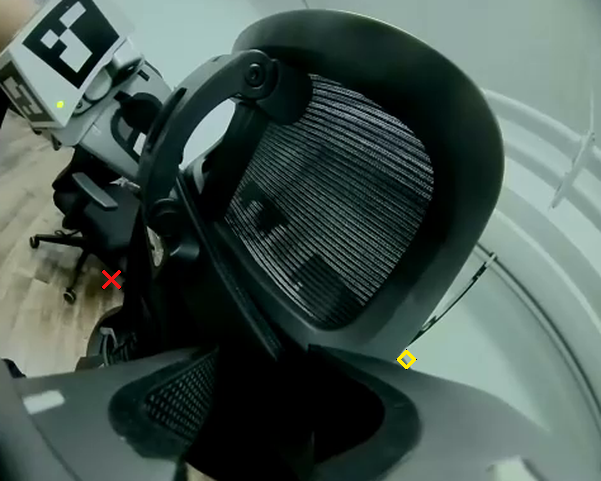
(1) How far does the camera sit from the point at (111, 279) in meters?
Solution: 0.803 meters
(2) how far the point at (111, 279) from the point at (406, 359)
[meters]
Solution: 1.791 meters
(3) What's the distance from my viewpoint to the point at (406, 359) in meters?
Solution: 0.898 meters
